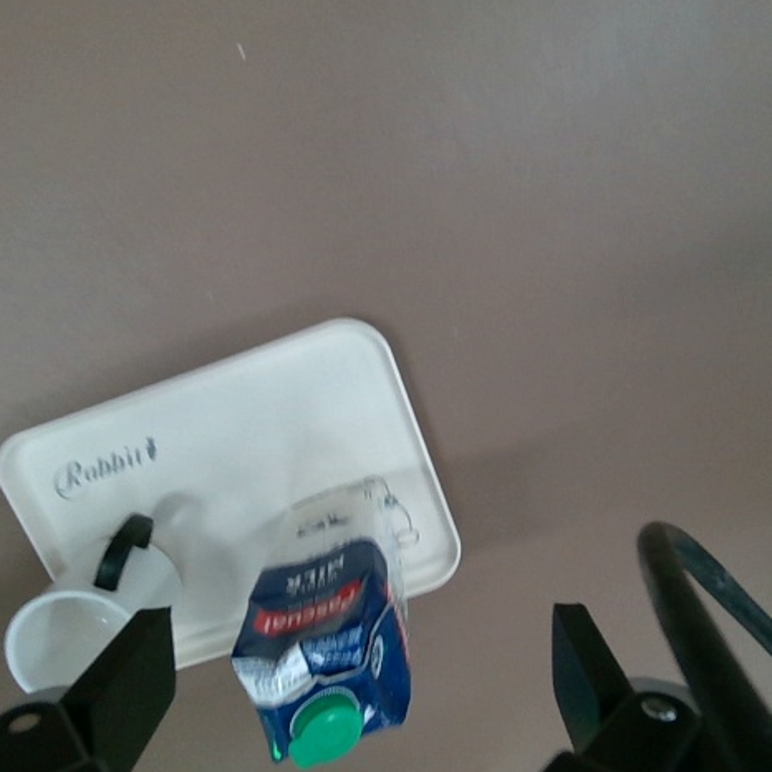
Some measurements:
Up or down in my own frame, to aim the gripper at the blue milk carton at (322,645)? down
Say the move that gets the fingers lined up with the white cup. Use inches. 9.2 left, 6.0 down
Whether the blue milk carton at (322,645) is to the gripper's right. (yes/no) no
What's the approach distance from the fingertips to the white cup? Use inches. 10.8
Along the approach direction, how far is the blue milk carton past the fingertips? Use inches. 4.6
